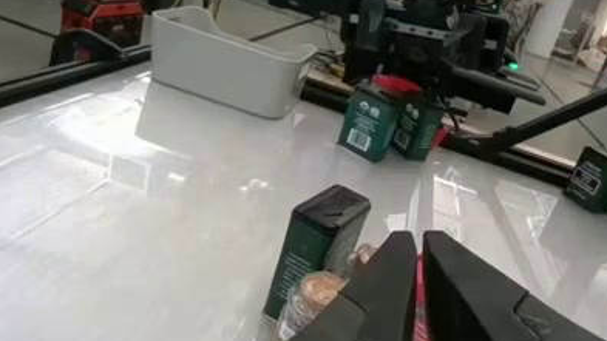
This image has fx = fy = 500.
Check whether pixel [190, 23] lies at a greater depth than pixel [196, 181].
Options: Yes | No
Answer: Yes
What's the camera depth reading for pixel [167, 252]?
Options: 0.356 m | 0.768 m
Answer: 0.356 m
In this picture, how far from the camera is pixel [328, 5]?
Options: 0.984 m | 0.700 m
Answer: 0.984 m
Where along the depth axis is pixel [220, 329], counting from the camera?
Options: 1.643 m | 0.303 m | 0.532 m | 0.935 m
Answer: 0.303 m
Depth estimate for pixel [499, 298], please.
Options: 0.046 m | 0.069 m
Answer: 0.069 m
